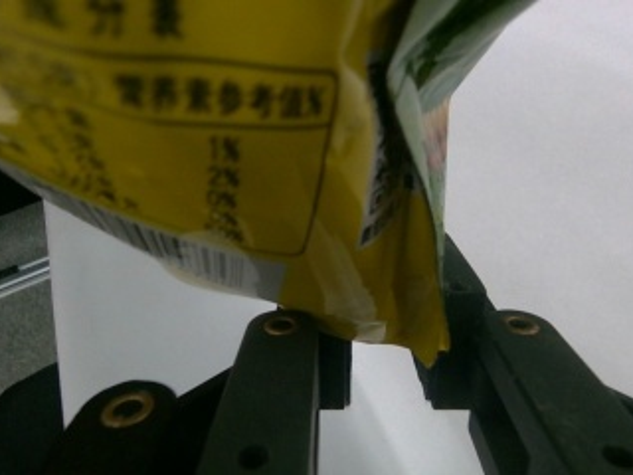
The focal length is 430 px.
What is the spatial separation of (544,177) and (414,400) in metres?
0.131

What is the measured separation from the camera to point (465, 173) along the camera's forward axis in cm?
21.4

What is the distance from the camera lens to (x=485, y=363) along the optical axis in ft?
0.227

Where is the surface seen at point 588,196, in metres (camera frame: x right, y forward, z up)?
(0.126, 0.191, 0.019)

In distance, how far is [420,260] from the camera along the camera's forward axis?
0.216ft

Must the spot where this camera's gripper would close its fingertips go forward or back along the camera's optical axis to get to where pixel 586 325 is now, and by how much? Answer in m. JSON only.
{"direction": "forward", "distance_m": 0.038}

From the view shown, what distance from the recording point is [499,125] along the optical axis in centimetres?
23.6

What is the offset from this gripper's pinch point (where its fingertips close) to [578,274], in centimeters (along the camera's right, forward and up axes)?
(8.9, 5.3, -0.8)

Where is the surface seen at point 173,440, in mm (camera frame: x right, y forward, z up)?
(-19, 59, -27)

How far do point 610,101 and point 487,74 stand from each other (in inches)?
2.91

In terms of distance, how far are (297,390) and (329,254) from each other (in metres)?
0.019

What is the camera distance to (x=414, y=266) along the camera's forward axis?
6.7cm

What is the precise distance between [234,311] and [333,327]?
10.8 centimetres

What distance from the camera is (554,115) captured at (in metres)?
0.234

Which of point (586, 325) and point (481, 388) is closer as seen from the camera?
point (481, 388)

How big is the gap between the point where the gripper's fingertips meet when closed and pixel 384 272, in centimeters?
4.3

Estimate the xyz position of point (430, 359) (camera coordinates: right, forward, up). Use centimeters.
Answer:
(2.0, 7.3, -2.1)

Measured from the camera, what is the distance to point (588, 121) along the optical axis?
227 mm

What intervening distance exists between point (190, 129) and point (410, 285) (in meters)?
0.042

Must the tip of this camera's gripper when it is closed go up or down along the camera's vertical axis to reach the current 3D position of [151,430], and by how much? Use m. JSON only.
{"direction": "down", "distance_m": 0.018}

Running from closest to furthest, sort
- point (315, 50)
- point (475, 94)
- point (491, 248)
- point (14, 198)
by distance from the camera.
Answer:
point (315, 50) < point (491, 248) < point (475, 94) < point (14, 198)

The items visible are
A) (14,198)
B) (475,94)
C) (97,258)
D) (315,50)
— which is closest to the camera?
(315,50)

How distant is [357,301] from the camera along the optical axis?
0.071 metres

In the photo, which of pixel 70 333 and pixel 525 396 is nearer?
pixel 525 396

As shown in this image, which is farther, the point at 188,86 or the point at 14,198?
the point at 14,198

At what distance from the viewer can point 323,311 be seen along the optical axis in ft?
0.241

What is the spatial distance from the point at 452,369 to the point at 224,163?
5.5cm
